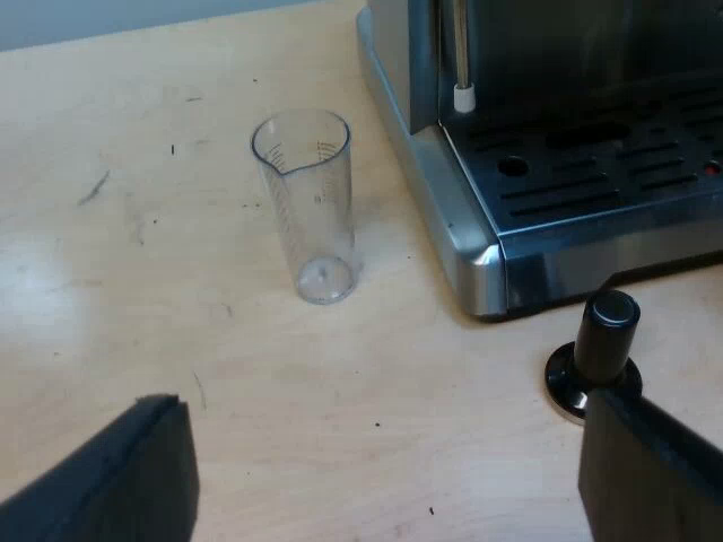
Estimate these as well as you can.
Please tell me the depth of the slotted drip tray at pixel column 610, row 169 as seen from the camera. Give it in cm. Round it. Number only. 41
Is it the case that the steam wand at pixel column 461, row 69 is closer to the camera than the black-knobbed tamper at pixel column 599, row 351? No.
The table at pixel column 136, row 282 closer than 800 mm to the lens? Yes.
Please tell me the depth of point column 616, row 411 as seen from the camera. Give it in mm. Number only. 105
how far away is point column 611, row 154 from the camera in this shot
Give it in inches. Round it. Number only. 16
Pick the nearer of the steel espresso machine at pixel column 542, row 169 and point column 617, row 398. point column 617, row 398
